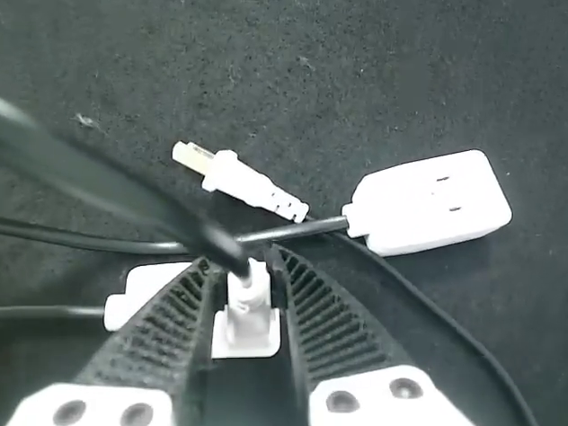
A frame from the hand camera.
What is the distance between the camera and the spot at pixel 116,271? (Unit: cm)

15.0 cm

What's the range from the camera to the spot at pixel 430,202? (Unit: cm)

14.5 cm

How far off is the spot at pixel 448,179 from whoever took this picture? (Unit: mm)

148 mm

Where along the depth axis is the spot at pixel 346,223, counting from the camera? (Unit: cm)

14.7 cm

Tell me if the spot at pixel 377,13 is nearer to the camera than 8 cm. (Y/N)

N

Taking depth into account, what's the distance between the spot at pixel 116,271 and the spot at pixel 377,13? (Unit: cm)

16.4 cm

